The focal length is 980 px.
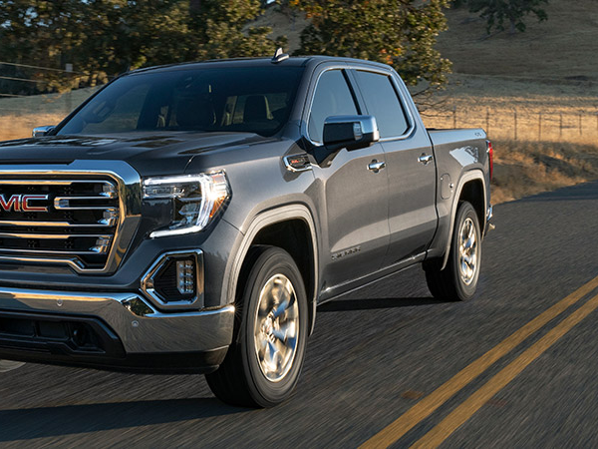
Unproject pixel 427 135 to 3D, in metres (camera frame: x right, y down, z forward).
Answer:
(0.94, -0.66, 7.17)

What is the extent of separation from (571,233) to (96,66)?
8714 millimetres

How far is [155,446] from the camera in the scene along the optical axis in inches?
176

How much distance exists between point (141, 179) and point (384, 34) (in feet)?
42.5

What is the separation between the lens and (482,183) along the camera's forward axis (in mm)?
8248

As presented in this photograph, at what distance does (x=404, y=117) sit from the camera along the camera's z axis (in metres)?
7.07

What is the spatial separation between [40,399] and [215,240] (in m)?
1.48

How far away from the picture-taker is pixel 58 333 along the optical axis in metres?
4.60

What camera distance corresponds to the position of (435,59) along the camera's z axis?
18.1 metres

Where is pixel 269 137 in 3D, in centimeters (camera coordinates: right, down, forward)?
(-16, -48, 541)

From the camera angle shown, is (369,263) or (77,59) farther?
(77,59)

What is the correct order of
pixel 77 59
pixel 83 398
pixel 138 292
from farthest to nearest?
1. pixel 77 59
2. pixel 83 398
3. pixel 138 292

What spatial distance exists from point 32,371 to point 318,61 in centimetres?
255

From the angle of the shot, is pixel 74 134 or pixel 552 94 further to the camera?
pixel 552 94

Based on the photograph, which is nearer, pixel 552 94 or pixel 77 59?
pixel 77 59

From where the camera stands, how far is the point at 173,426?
4.74m

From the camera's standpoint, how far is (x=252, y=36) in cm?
1651

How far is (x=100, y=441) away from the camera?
4538mm

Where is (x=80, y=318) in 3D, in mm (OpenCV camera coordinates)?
(-978, 422, 4481)

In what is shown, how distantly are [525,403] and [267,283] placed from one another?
1453 mm

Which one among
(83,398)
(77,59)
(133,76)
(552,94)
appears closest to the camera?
(83,398)

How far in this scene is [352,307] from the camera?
24.7ft

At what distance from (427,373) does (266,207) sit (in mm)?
1465
